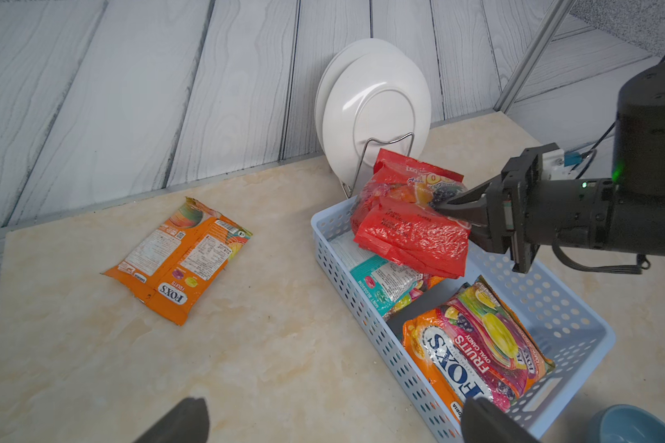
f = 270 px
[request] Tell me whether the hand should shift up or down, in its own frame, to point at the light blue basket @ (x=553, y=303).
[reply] down
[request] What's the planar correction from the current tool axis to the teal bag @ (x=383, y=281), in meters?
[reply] 0.079 to the right, 0.120 down
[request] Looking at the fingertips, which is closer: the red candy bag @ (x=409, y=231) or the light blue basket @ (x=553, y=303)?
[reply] red candy bag
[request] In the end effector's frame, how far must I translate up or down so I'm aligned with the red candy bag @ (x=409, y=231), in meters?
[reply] 0.032 down
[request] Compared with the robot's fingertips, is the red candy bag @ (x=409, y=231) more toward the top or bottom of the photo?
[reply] top
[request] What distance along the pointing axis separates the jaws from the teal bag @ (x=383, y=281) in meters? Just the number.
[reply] 0.253
